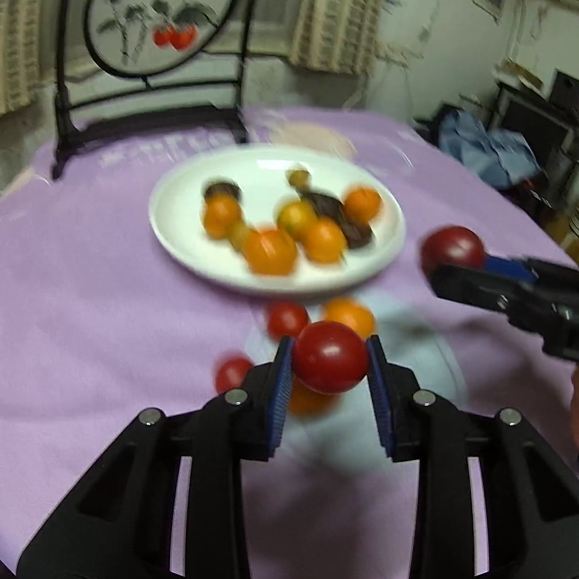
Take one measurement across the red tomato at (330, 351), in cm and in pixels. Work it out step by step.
Real size ~ 2.8 cm
Endpoints: (326, 395), (334, 321)
Apparent size = sqrt((334 - 326)**2 + (395 - 321)**2) = 74 px
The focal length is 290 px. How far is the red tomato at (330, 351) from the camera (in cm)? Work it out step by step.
Depth = focal length * real size / apparent size = 290 * 2.8 / 74 = 11.0 cm
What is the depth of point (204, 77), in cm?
84.0
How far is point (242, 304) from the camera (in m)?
0.215
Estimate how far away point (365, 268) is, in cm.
21.7
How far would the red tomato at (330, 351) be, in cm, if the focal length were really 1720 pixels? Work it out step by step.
Depth = focal length * real size / apparent size = 1720 * 2.8 / 74 = 65.1 cm
